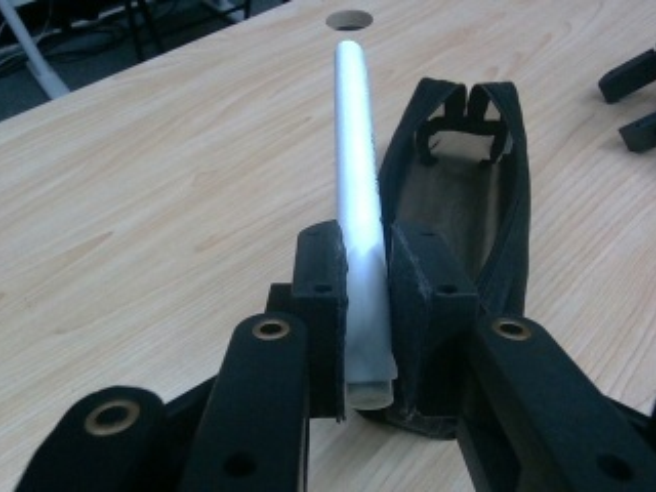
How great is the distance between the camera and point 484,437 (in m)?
0.073

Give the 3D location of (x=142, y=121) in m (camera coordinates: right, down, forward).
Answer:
(-0.158, -0.106, 0.377)

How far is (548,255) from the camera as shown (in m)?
0.267

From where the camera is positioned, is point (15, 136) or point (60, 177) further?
point (15, 136)

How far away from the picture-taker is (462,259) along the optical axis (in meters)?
0.267

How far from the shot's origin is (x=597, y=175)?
30.7cm

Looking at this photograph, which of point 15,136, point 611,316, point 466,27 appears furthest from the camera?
point 466,27

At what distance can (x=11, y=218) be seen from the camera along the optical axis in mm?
312

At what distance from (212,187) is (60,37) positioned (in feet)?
6.443

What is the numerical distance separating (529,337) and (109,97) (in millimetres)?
433

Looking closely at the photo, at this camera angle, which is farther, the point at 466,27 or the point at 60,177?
the point at 466,27

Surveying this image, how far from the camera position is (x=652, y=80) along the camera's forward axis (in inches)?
13.43

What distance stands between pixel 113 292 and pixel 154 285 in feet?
0.082

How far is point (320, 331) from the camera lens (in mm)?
79

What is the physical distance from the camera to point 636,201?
289 millimetres

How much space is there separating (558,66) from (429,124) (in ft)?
0.573

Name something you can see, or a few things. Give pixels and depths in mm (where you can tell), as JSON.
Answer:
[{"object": "black pencil case", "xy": [462, 193], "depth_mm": 300}, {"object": "white pen-like stick", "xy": [355, 175]}]

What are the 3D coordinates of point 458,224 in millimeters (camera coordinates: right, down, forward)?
(83, -14, 284)
